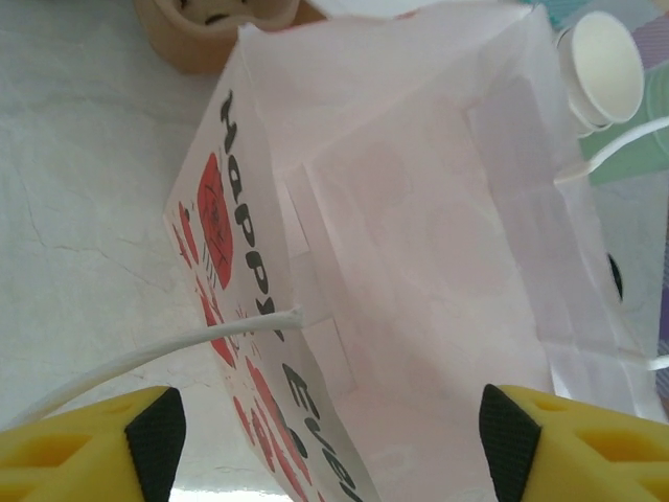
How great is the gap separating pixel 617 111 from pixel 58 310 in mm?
450

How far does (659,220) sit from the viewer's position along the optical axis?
0.642 m

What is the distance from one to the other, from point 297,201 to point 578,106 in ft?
0.790

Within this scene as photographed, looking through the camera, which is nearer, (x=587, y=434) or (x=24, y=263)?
(x=587, y=434)

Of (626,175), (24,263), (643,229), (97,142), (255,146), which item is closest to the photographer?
(255,146)

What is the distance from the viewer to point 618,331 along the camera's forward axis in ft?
0.547

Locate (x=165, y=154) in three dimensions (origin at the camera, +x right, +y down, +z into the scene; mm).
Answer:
(-134, -81, 336)

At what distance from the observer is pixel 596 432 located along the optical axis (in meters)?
0.069

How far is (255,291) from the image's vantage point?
127 millimetres

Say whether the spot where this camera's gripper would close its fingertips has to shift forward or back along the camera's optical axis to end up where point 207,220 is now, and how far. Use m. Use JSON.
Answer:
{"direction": "forward", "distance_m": 0.079}

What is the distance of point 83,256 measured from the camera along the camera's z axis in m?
0.304

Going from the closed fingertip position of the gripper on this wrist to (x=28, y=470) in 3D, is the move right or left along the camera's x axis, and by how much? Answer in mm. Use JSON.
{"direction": "left", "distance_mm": 44}

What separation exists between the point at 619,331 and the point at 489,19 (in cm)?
13.4

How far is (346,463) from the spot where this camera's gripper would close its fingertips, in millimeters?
27

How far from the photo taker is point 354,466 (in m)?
0.105

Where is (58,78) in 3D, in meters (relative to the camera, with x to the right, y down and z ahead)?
(-0.205, -0.131, 0.308)

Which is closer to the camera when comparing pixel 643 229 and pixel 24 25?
pixel 24 25

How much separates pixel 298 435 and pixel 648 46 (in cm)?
76.5

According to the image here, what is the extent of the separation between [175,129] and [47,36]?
10.9 centimetres

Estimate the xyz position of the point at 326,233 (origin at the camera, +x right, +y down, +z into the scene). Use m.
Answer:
(-0.002, -0.018, 0.391)

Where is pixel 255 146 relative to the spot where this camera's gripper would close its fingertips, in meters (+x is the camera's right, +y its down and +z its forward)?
(-0.019, -0.061, 0.007)

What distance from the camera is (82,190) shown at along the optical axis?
0.308 metres

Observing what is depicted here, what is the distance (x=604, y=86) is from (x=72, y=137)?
16.47 inches

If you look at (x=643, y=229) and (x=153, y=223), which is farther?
(x=643, y=229)

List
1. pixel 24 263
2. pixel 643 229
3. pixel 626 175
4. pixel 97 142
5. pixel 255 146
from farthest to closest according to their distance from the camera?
1. pixel 643 229
2. pixel 626 175
3. pixel 97 142
4. pixel 24 263
5. pixel 255 146

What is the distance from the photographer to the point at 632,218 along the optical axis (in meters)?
0.611

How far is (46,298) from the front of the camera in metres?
0.292
